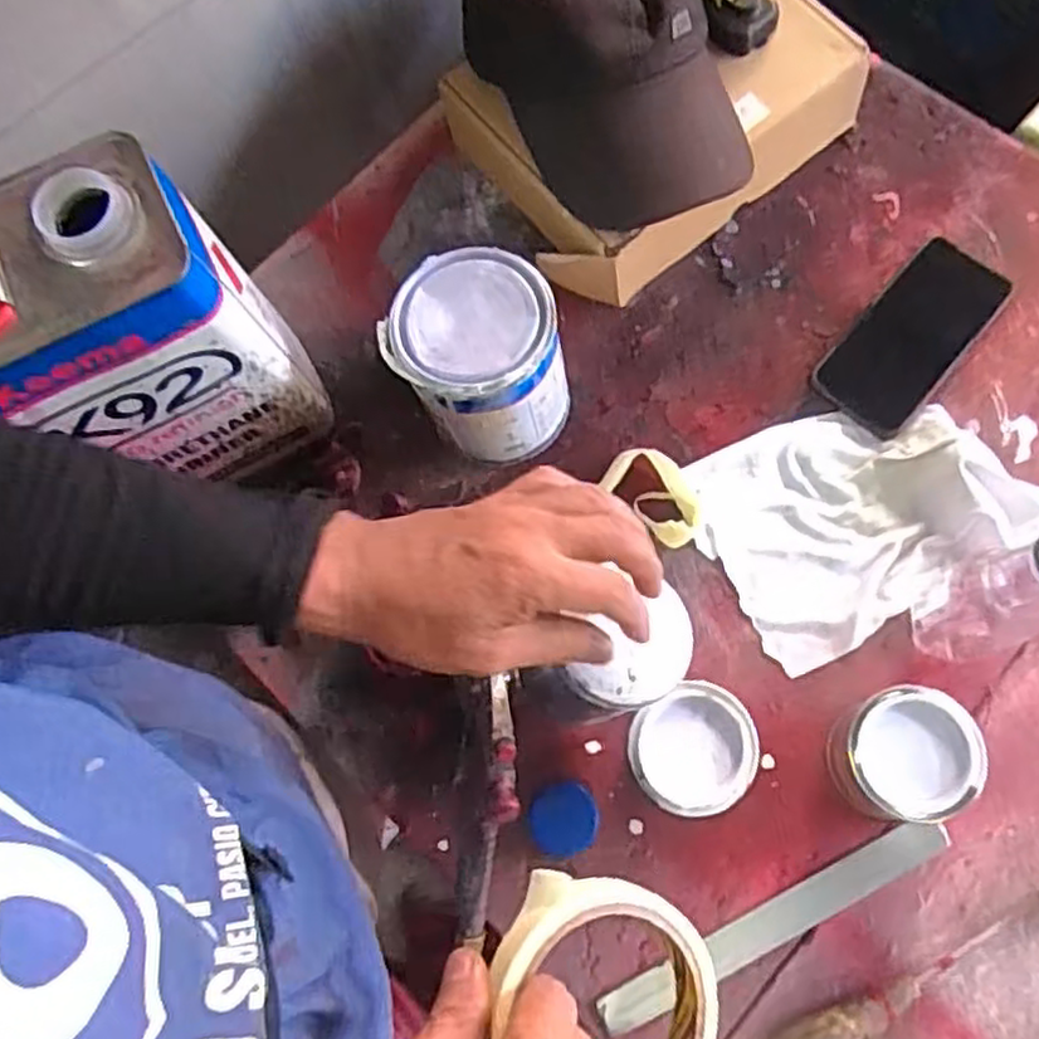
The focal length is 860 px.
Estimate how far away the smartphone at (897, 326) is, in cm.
65.0
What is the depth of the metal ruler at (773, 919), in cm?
53.5
